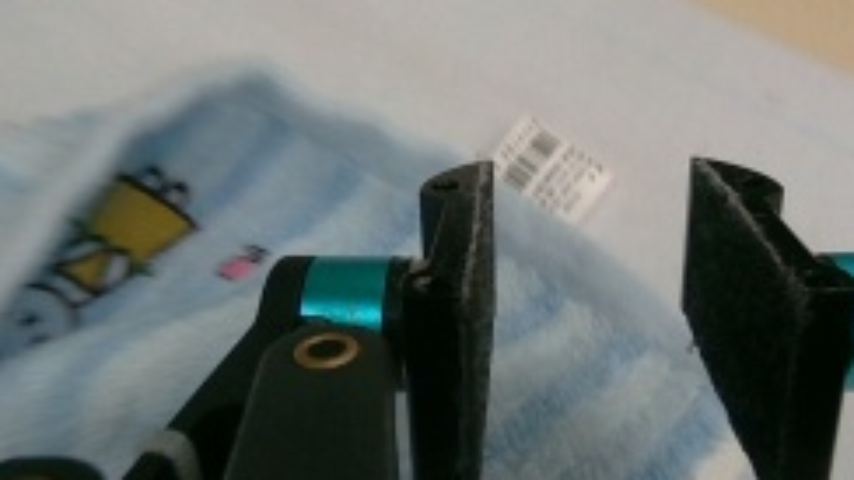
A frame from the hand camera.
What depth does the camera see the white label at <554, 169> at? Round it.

about 7in

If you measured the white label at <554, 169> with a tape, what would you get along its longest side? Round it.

about 1in

